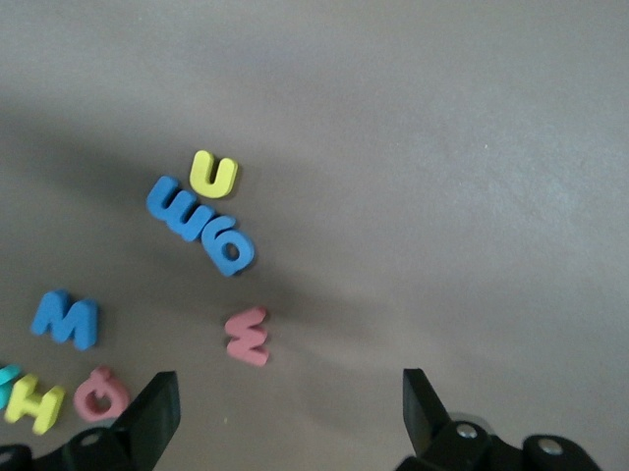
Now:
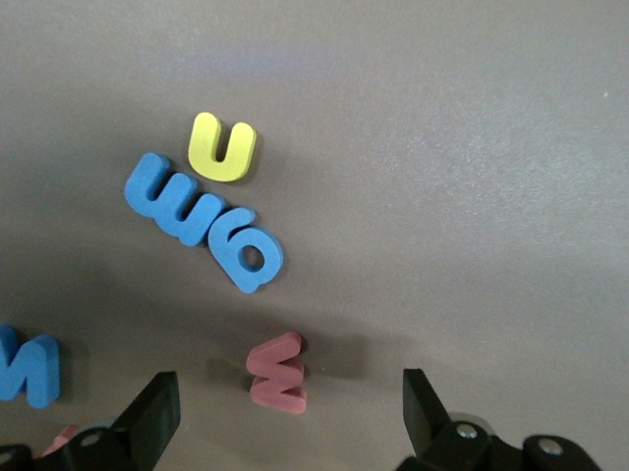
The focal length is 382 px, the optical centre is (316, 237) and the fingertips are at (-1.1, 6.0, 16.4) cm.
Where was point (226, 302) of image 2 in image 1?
[212, 281]
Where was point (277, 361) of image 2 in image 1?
[246, 326]
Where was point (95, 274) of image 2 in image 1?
[124, 257]
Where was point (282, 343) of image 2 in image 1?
[251, 314]
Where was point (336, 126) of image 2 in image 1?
[304, 154]
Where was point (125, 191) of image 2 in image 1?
[146, 202]
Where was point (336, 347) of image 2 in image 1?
[293, 318]
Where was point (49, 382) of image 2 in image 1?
[89, 332]
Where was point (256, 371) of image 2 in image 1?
[231, 333]
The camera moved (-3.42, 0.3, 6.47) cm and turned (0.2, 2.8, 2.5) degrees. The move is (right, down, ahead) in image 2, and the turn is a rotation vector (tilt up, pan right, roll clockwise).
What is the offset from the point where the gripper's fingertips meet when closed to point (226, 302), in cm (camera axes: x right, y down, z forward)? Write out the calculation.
Same point in image 1: (212, 281)
Lens distortion: small
Corrected for the turn = (212, 281) rotated by (-0.2, -2.8, -2.5) degrees = (194, 288)
Parallax in x = 194 - 226 = -32 px
Pixels from centre = 194 - 316 = -122 px
Depth = (focal length × move right - pixels from centre × move ahead) / parallax = (382 × (-3.42) - (-122) × 6.47) / (-32) = (-1306.44 - (-789.34)) / (-32) = -517.1 / (-32) = 16.2 cm
Right of the camera = (x - centre x) × depth / focal length = (226 - 316) × 16.2 / 382 = -3.8 cm
Down from the camera = (y - centre y) × depth / focal length = (302 - 237) × 16.2 / 382 = 2.8 cm
From the fingertips = (right, down, depth) - fingertips = (-3.8, 2.8, 16.2) - (-1.1, 6.0, 16.4) = (-2.7, -3.2, -0.2) cm
If I closed now, would that point be between the fingertips? no
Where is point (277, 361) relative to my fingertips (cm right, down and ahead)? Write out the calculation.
Same point in image 1: (246, 326)
Lens distortion: small
Corrected for the turn = (246, 326) rotated by (-0.2, -2.8, -2.5) degrees = (230, 332)
Parallax in x = 230 - 277 = -47 px
Pixels from centre = 230 - 316 = -86 px
Depth = (focal length × move right - pixels from centre × move ahead) / parallax = (382 × (-3.42) - (-86) × 6.47) / (-47) = (-1306.44 - (-556.42)) / (-47) = -750.02 / (-47) = 16.0 cm
Right of the camera = (x - centre x) × depth / focal length = (277 - 316) × 16.0 / 382 = -1.6 cm
Down from the camera = (y - centre y) × depth / focal length = (361 - 237) × 16.0 / 382 = 5.2 cm
From the fingertips = (right, down, depth) - fingertips = (-1.6, 5.2, 16.0) - (-1.1, 6.0, 16.4) = (-0.5, -0.8, -0.4) cm
If I closed now, would that point be between the fingertips? yes
